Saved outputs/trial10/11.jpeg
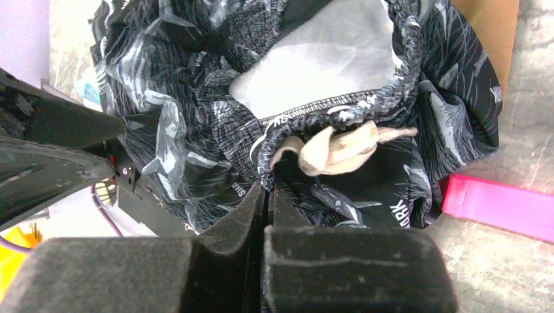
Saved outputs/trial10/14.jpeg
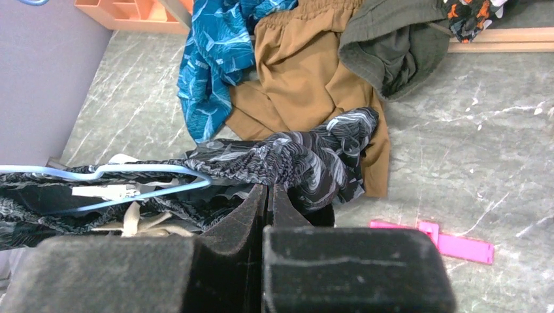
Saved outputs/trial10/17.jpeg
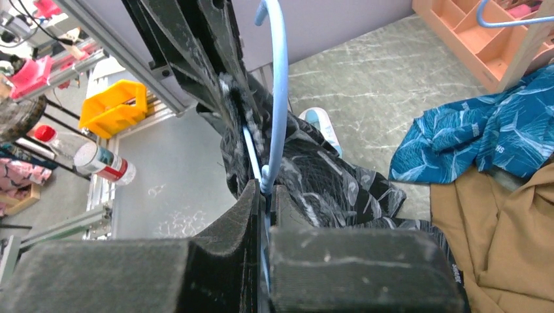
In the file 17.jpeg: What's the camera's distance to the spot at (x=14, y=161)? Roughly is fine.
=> 191 cm
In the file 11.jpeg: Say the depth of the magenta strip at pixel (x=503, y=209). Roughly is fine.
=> 17 cm
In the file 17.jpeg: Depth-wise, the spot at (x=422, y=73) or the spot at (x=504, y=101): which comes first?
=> the spot at (x=504, y=101)
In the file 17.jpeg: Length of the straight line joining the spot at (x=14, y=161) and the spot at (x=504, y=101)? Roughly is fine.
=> 262 cm
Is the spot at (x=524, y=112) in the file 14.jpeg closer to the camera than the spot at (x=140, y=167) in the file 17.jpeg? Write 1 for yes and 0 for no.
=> 1
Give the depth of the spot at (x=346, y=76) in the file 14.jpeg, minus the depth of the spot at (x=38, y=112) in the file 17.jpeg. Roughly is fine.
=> -91 cm
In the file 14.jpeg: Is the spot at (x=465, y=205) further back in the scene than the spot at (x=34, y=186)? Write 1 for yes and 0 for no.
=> 1
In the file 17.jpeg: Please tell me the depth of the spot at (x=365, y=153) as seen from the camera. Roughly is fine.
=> 57 cm
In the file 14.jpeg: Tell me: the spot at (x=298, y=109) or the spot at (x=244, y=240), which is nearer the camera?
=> the spot at (x=244, y=240)
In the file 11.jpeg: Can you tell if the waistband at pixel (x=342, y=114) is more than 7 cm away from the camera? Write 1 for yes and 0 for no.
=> 1
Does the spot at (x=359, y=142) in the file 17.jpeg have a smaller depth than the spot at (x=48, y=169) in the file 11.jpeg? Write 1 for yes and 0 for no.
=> 0
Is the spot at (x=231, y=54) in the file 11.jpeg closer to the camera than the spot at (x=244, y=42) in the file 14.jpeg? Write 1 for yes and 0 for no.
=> 1
